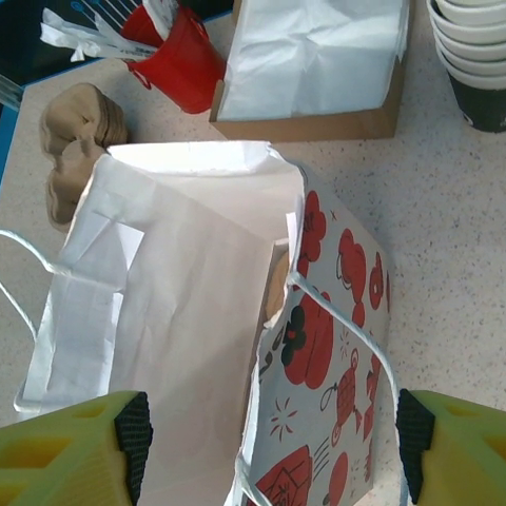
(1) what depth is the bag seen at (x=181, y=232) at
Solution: 30.1 centimetres
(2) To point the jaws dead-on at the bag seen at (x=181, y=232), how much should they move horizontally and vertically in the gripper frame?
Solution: left: 6.4 centimetres, down: 4.5 centimetres
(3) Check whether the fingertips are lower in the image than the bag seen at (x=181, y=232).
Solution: yes
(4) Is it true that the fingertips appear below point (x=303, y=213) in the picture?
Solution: yes
